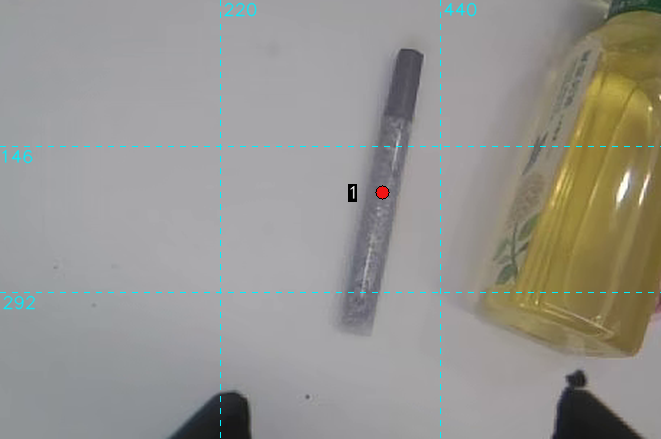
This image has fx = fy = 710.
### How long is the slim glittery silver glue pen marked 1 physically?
128 mm

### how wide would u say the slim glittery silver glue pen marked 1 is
15 mm

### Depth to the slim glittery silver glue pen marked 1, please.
305 mm

